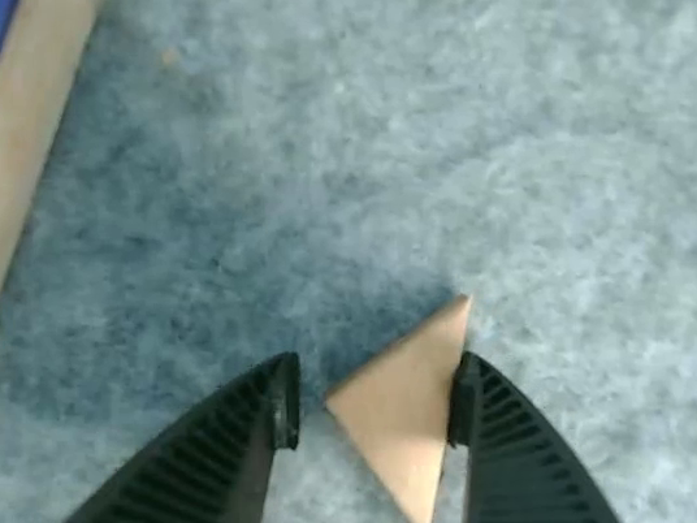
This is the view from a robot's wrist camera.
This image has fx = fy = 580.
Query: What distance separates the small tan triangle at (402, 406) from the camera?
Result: 112 mm.
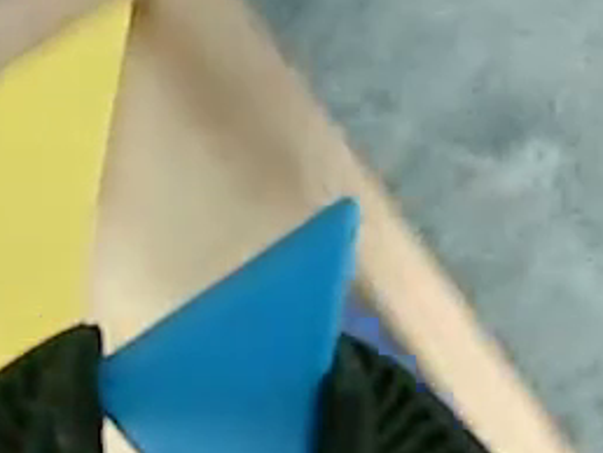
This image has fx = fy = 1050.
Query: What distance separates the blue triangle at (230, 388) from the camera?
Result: 113 mm.
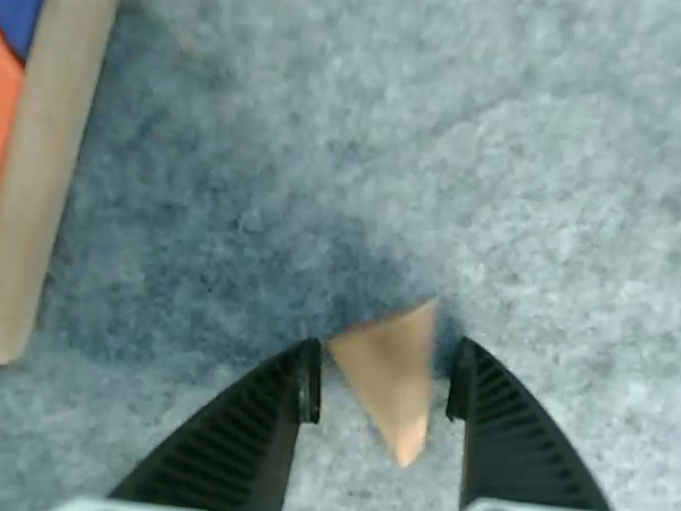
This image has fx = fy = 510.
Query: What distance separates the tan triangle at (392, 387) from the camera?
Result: 115 mm.
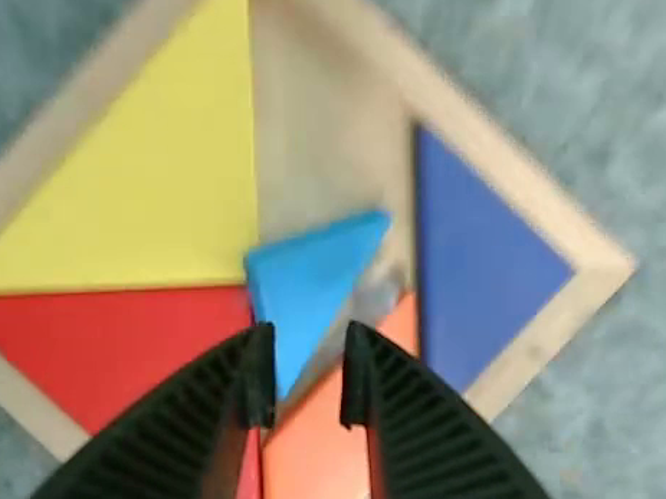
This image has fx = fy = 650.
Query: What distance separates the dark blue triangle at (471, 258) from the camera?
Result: 147 mm.
